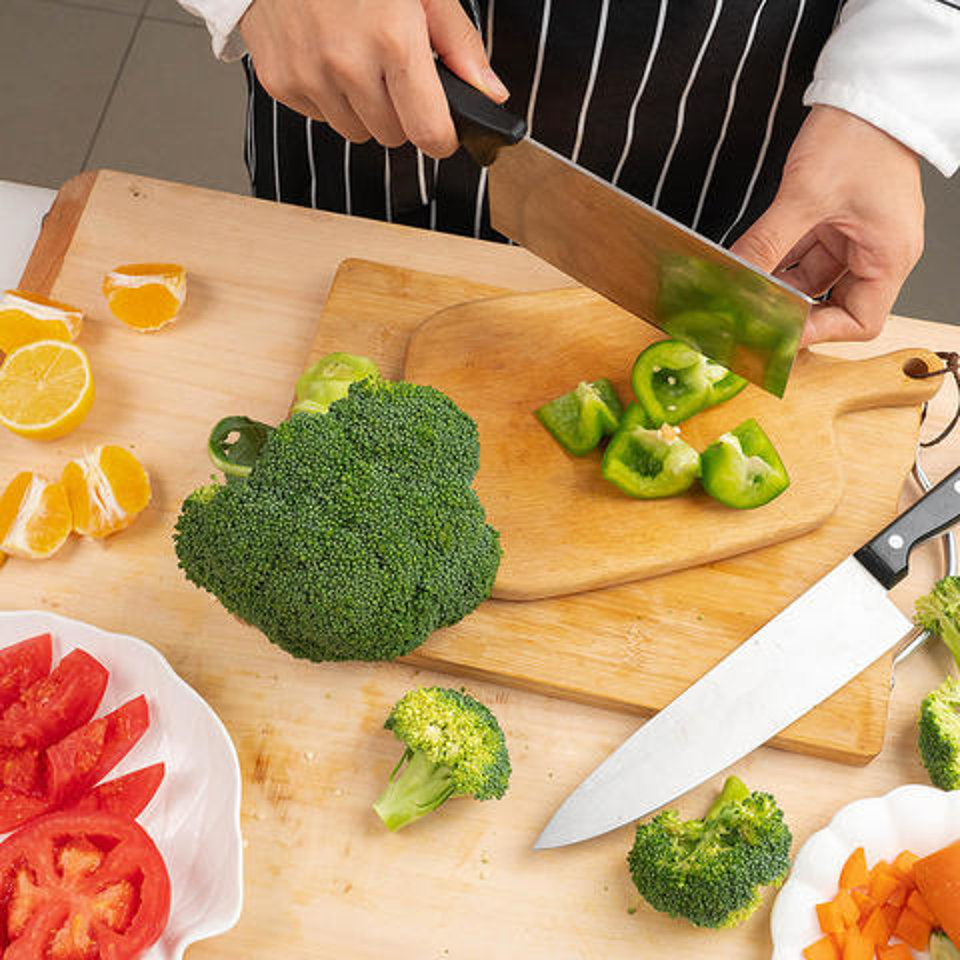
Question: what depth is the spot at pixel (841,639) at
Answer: 81.8 centimeters

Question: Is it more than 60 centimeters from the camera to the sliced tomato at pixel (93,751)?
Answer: yep

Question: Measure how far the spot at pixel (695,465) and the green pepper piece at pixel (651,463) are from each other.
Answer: 2.4 centimeters

